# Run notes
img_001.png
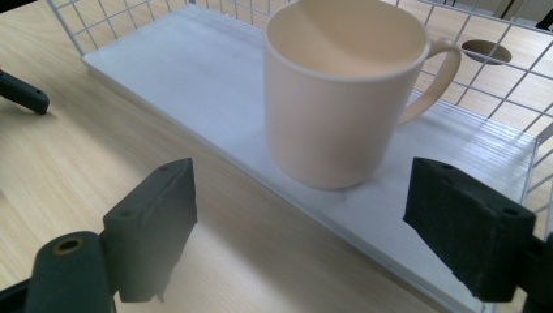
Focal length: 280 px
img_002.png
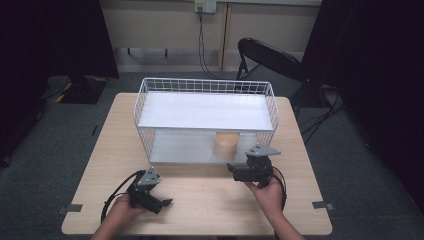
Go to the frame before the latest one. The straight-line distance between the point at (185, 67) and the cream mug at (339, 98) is 19.9 centimetres.
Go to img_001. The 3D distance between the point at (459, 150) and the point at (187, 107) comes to 21.8 centimetres.
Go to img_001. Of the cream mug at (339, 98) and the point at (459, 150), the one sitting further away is the point at (459, 150).
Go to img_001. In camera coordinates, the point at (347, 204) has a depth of 18.2 centimetres.
